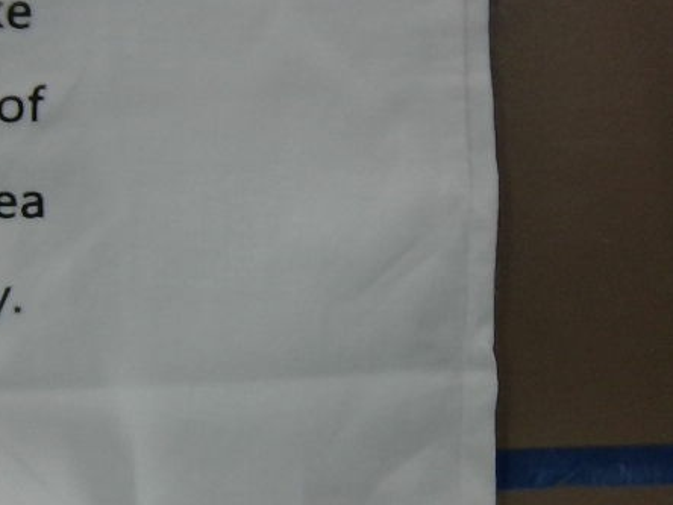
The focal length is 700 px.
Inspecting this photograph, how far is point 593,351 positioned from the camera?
0.568 ft

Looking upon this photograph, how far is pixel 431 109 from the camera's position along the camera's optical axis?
0.166m

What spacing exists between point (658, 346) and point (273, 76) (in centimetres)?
11.3

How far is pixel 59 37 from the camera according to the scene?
15.9 cm

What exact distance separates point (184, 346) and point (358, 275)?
4.5 centimetres

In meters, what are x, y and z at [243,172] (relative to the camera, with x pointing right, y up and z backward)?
(-0.022, 0.019, -0.163)

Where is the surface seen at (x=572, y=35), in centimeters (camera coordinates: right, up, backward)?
(5.6, 5.2, -16.9)

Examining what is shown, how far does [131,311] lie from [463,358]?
8.0 centimetres

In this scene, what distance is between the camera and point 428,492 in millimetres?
172

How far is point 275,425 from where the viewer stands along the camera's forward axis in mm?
168

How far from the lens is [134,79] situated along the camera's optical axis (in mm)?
160

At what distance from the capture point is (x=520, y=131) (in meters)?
0.170

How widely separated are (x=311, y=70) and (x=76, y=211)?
64mm

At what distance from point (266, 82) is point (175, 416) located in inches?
3.22

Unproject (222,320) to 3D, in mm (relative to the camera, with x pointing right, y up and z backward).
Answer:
(-27, -16, -165)

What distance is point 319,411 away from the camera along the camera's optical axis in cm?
16.9

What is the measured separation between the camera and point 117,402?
16.5cm

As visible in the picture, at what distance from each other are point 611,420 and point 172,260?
4.44 inches
